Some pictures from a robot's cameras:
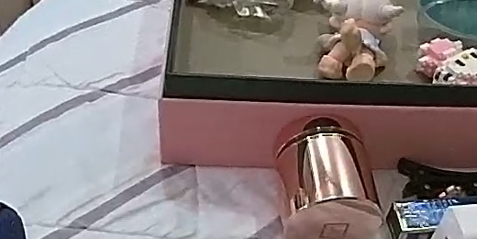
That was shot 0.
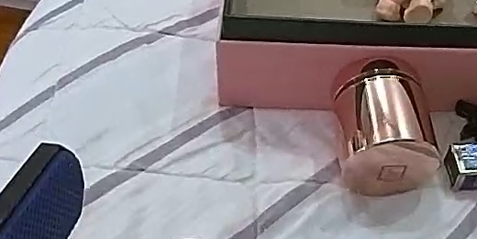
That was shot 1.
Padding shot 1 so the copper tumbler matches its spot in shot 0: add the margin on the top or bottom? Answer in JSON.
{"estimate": "top"}
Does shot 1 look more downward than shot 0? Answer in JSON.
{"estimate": "yes"}
